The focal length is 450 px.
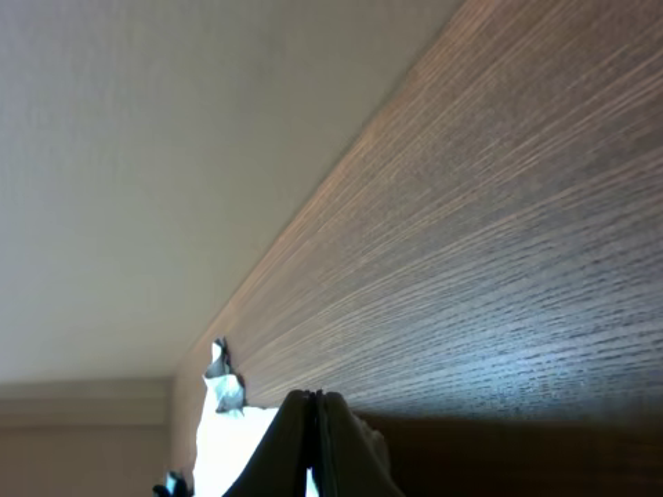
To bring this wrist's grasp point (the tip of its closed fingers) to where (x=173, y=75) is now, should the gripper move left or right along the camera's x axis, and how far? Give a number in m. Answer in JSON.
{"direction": "left", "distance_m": 0.079}

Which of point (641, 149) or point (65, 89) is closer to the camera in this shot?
point (641, 149)

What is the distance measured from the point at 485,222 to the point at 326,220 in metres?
0.163

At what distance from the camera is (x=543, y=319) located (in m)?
0.174

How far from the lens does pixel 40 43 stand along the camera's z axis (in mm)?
198

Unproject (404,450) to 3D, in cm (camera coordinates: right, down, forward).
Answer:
(3.9, 11.0, 24.4)

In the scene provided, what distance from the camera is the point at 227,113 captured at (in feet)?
0.868

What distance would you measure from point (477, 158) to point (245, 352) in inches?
15.22

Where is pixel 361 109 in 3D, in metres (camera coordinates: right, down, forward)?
(0.019, -0.088, 0.284)

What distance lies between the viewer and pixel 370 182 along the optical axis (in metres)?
0.295

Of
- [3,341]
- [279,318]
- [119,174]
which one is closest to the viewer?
[119,174]

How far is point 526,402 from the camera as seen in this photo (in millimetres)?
178

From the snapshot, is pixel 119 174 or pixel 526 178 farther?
pixel 119 174

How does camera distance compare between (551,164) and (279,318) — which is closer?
(551,164)

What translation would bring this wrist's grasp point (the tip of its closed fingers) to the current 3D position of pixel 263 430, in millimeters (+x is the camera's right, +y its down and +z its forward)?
(-64, 146, 349)

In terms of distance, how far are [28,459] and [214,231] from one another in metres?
0.913

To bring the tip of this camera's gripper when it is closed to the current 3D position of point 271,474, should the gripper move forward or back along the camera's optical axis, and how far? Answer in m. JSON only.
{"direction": "back", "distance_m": 0.036}

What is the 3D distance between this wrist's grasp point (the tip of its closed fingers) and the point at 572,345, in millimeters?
113

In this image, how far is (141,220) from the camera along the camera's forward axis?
1.200 ft

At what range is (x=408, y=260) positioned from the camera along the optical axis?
25.4 centimetres

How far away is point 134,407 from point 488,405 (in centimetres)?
108.5

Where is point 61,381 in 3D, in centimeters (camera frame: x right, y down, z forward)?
(-53.9, 26.6, 86.8)

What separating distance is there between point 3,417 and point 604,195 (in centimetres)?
120.5

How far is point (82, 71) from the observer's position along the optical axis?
217 mm

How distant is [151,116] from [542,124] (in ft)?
0.671

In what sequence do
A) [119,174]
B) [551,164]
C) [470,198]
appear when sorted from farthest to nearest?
[119,174] > [470,198] > [551,164]

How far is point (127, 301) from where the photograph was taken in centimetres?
53.9
